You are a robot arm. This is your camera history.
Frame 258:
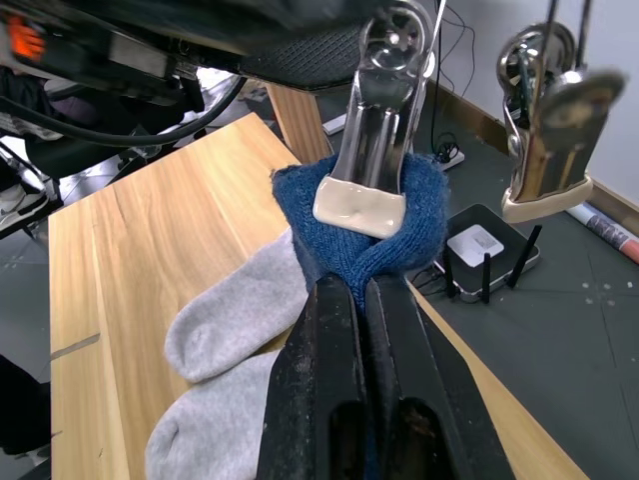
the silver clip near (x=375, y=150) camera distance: 98 mm.
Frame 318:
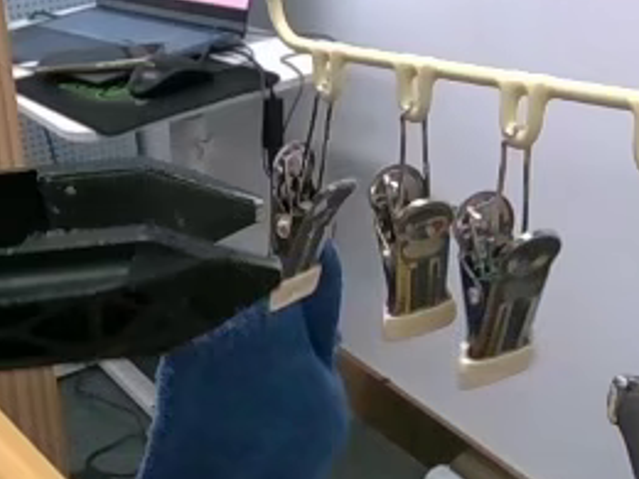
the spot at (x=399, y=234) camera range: 230 mm.
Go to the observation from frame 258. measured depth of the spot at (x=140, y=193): 502 mm.
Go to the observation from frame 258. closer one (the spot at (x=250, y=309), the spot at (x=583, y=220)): The spot at (x=250, y=309).
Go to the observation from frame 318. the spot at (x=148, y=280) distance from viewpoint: 177 mm.
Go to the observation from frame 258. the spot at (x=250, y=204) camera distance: 436 mm.
